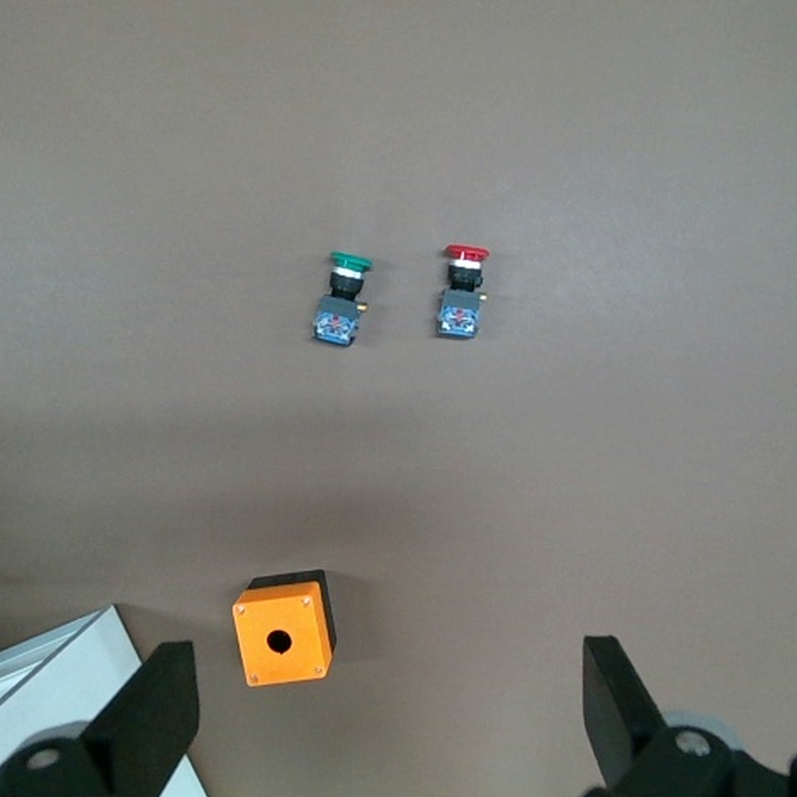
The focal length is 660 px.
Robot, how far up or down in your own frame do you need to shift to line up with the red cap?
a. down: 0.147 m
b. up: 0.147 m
b
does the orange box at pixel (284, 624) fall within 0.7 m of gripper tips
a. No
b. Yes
b
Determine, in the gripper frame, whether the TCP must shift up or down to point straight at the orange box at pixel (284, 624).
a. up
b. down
b
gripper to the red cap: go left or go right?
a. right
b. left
a
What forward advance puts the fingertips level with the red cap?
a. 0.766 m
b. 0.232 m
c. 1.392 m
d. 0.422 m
d
